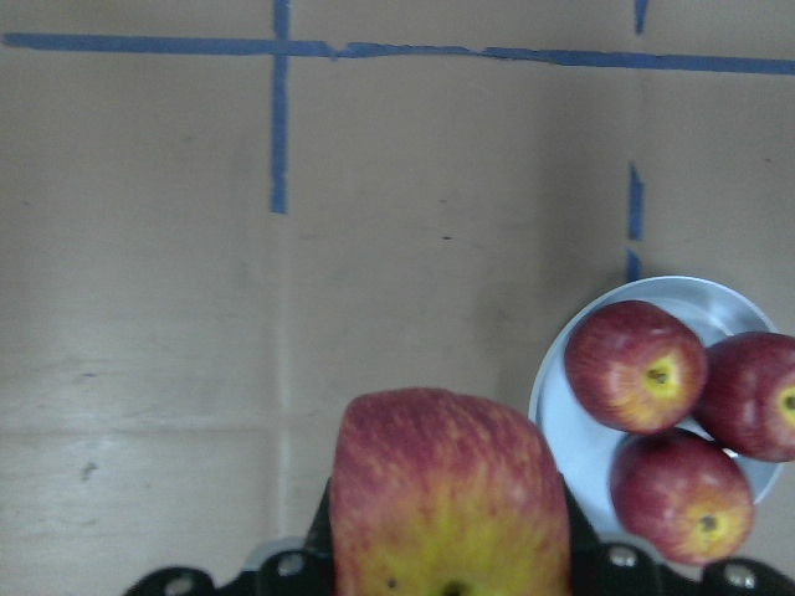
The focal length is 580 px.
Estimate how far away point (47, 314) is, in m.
0.35
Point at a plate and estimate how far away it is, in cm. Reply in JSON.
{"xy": [716, 311], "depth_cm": 38.2}
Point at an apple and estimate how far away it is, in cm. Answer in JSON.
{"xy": [449, 497], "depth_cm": 11.1}
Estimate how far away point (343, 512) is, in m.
0.12
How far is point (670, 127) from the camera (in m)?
0.38
